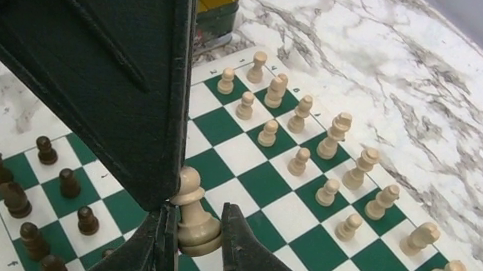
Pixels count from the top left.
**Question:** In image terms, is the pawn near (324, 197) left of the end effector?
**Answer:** no

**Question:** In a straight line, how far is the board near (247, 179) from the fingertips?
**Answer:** approximately 24.0 cm

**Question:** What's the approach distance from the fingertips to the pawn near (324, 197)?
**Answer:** approximately 13.5 cm

